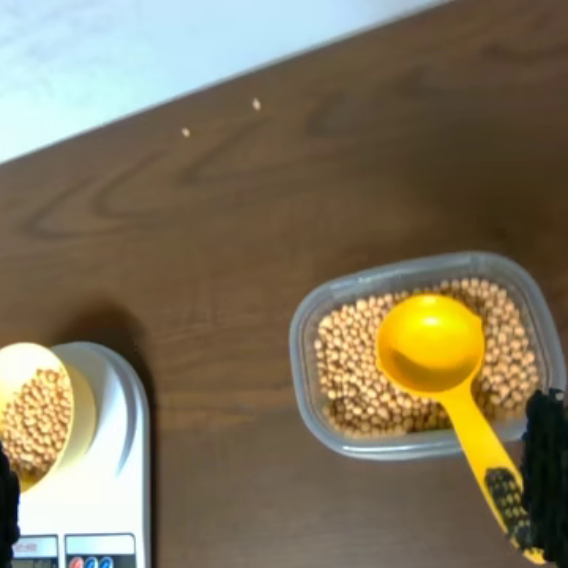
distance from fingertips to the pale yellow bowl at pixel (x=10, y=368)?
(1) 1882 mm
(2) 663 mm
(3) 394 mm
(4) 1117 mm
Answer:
3
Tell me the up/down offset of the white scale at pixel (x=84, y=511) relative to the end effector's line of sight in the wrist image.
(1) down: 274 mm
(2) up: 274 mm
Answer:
1
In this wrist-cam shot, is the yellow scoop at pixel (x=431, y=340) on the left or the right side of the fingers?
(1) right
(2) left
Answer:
1
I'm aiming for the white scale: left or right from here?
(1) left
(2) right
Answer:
1
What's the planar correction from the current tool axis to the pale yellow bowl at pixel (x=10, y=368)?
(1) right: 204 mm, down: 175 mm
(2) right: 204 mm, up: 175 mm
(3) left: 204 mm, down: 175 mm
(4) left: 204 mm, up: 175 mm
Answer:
3
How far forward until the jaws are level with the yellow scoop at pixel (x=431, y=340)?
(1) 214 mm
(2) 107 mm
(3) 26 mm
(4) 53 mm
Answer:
1
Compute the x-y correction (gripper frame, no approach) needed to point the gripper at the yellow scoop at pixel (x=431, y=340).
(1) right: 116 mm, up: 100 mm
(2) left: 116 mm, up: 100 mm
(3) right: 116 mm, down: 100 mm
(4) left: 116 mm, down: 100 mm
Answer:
3
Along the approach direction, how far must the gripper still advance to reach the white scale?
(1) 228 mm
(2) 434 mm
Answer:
1
